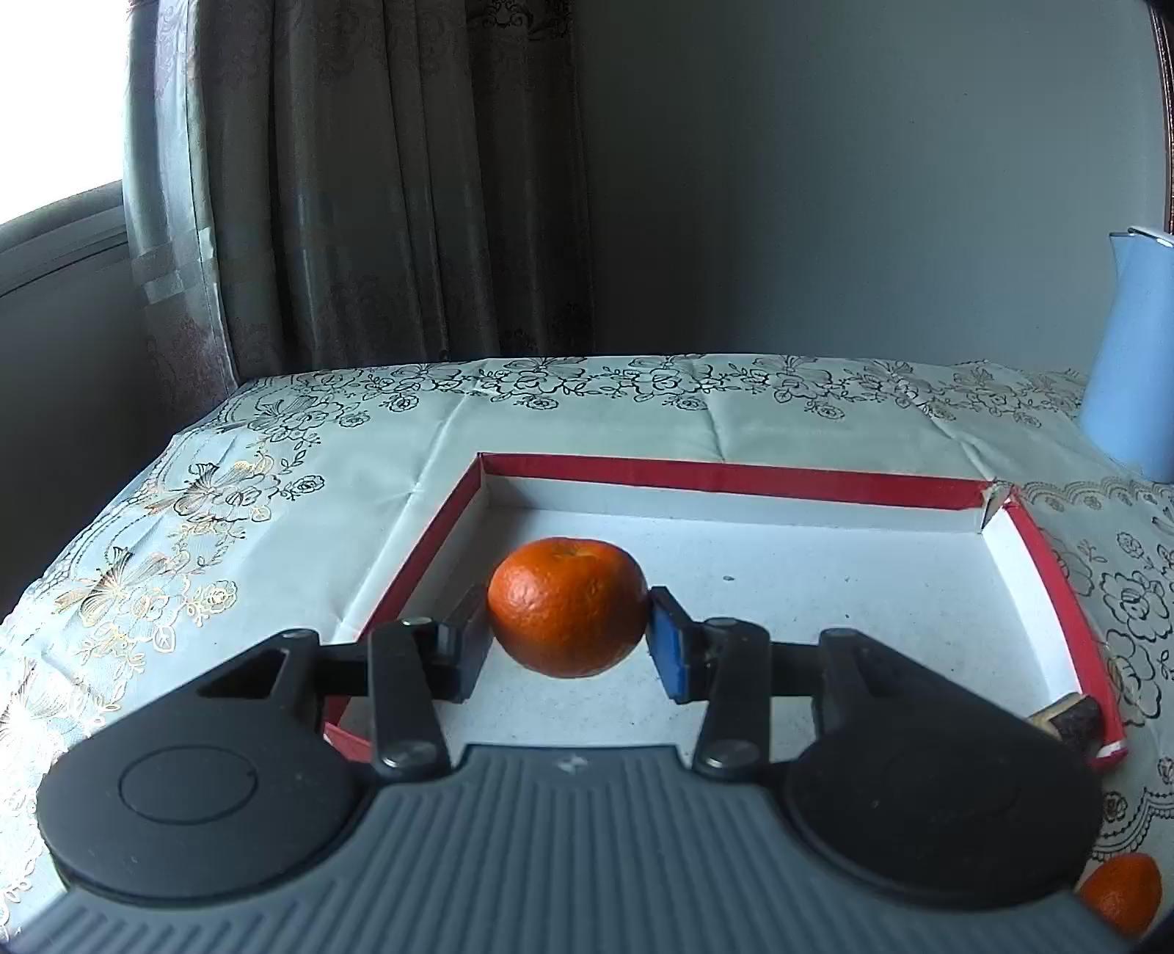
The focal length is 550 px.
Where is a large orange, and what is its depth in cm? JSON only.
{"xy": [569, 610], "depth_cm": 12.8}
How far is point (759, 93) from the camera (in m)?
0.835
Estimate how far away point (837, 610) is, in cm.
23.1
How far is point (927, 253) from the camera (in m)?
0.810
